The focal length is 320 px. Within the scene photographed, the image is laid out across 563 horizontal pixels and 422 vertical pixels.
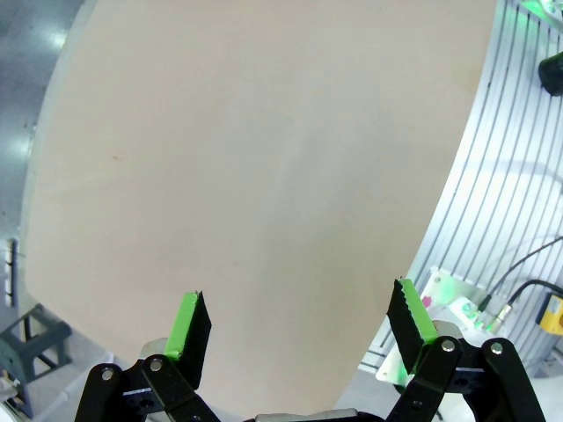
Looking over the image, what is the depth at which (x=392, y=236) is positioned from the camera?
38.5 centimetres

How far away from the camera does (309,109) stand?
0.378m

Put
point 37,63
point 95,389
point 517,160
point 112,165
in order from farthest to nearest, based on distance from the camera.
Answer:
point 37,63 > point 517,160 > point 112,165 > point 95,389

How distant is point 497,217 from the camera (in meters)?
0.492

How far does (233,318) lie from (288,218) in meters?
0.161

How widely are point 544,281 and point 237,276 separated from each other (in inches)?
23.12

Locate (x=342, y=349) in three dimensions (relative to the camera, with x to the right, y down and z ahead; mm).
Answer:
(85, 186, 412)

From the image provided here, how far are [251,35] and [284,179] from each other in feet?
0.652

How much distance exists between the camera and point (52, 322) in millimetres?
1526

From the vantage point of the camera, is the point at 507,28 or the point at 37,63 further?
the point at 37,63

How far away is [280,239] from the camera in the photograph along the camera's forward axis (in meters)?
0.403

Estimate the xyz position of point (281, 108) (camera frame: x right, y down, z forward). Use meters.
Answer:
(0.001, -0.133, 0.382)

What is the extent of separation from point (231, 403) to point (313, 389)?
0.135 meters

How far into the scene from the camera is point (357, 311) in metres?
0.402

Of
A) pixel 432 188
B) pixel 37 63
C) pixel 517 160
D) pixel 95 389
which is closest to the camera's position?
pixel 95 389

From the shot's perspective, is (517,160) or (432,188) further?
(517,160)

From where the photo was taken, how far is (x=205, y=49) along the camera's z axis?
1.258 ft

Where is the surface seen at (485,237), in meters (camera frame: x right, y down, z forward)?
(0.371, 0.040, 0.499)

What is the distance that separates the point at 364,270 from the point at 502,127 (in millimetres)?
388

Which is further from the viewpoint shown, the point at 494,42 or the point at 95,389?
the point at 494,42

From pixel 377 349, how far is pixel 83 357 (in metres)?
1.865

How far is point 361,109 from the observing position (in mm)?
370

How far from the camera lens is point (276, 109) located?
383mm
